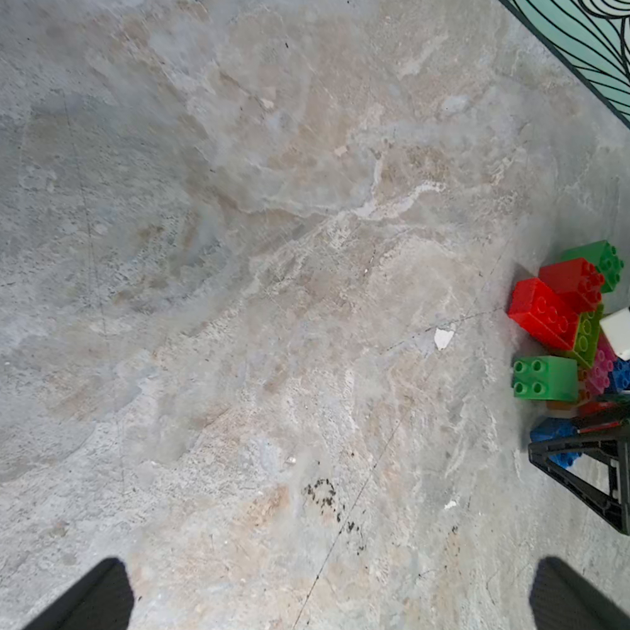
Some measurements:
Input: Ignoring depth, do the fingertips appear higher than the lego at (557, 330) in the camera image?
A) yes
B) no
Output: B
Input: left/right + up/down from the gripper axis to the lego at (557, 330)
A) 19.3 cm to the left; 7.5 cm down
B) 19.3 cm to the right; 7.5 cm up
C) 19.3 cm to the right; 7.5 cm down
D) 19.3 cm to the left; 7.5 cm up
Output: C
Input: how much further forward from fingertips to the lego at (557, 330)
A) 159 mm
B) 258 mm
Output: B
